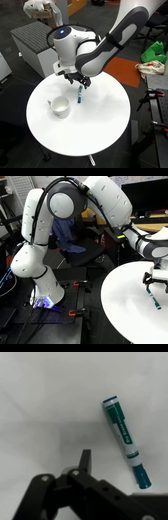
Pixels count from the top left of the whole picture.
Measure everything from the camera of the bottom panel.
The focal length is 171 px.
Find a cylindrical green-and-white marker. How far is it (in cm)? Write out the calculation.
Position in the image: (123, 438)
Opposite edges: (109, 398), (145, 488)
Size in the image = sqrt((145 - 109)^2 + (488 - 398)^2) = 97 px
Physical size: about 13.0 cm
Distance from the camera = focal length * physical size / size in the image = 171 * 13.0 / 97 = 22.9 cm
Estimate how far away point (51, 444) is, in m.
0.240
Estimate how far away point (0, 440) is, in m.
0.236
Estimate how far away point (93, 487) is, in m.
0.093
